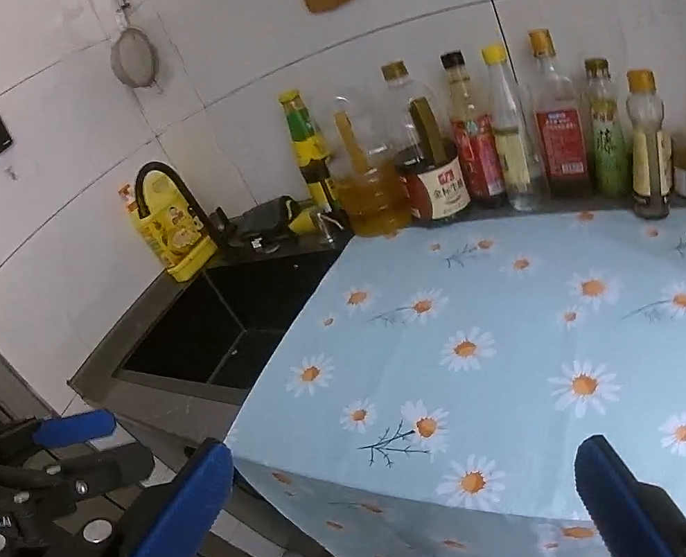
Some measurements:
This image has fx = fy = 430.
When you look at this photo, can you tell me which of the two, point x=213, y=453 or point x=565, y=43, is positioned farther away from the camera that took it?
point x=565, y=43

When you look at this photo, can you tell me which of the two, point x=311, y=310 or point x=455, y=537, is positioned farther away from the camera that took it?
point x=311, y=310

When you look at this photo, can you tell me which of the two, point x=293, y=273 or point x=210, y=306, is positioned farther away from the camera that took it?
point x=210, y=306

Estimate, in the real 3D scene, the distance from point x=311, y=310 to point x=636, y=420.
approximately 43.9cm

Need depth of point x=636, y=420 from the camera.
approximately 27.1cm

